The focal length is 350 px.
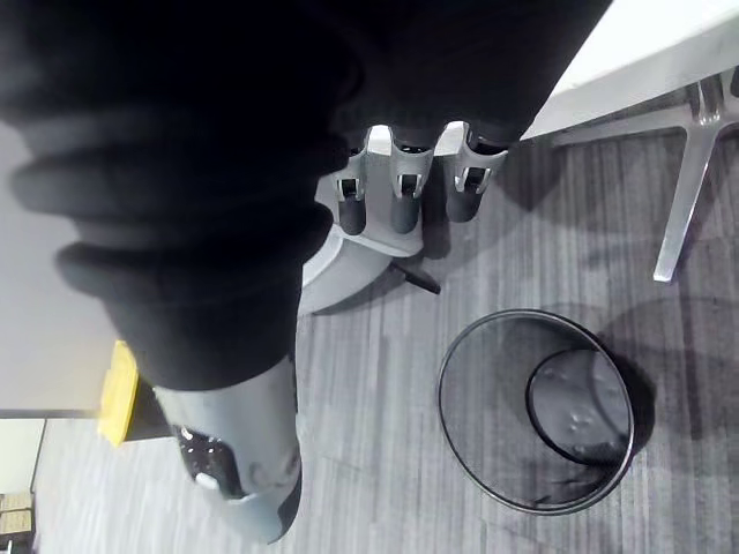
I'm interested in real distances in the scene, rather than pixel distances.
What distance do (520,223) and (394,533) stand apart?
74.9 centimetres

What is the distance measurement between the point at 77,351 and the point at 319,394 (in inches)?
40.06

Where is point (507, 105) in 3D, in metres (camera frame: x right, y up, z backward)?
(0.036, 0.045, -0.086)

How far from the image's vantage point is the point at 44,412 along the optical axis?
1.28 metres

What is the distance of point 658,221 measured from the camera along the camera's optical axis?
1.881 feet

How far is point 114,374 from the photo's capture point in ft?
4.68

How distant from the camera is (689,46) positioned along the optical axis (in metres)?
0.10

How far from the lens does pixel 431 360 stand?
833mm

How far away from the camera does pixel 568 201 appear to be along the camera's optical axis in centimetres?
68.4

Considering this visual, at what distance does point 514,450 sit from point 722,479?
285 mm

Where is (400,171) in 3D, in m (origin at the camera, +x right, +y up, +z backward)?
(0.017, 0.051, -0.152)

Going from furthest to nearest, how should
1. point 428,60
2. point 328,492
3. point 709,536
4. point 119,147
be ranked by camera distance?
1. point 328,492
2. point 709,536
3. point 428,60
4. point 119,147

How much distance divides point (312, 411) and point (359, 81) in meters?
1.16

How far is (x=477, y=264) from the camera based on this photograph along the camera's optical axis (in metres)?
0.80

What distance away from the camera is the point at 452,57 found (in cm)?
6.4

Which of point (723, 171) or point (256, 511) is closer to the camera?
point (256, 511)

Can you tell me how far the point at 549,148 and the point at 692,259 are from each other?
340mm

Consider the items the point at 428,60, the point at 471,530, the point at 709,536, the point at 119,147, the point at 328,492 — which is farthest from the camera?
the point at 328,492

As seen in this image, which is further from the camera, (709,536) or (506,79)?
(709,536)

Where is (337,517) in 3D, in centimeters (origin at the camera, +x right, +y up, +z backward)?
(-6.5, -61.3, -93.7)

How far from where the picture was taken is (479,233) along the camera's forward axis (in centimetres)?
81.5

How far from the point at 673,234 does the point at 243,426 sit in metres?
0.69

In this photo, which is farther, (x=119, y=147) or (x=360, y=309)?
(x=360, y=309)
